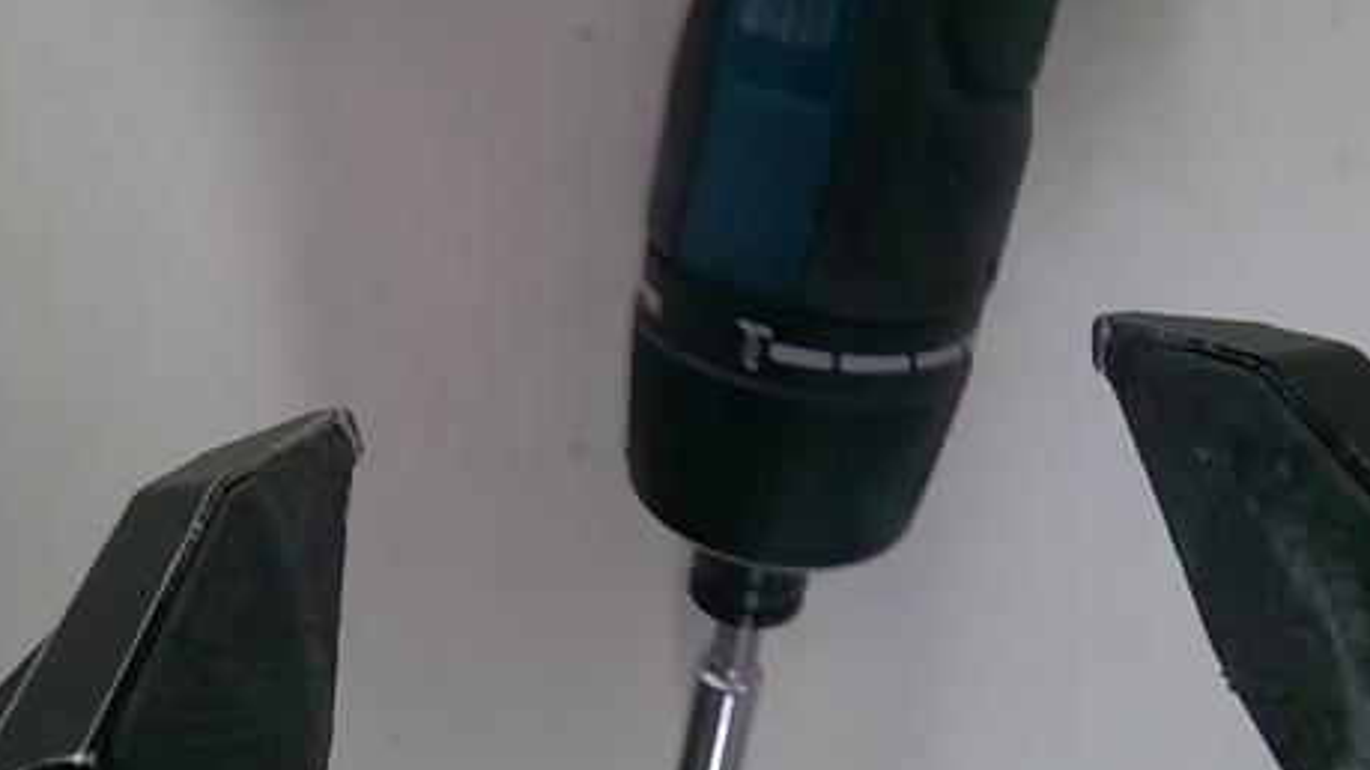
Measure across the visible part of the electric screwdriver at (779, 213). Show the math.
Real size ≈ 3.8 cm
Endpoints: (655, 184), (995, 265)
Size in the image = √((995 − 655)² + (265 − 184)²) = 350 px
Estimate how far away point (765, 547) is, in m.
0.135
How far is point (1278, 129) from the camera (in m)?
0.131
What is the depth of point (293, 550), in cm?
8.8
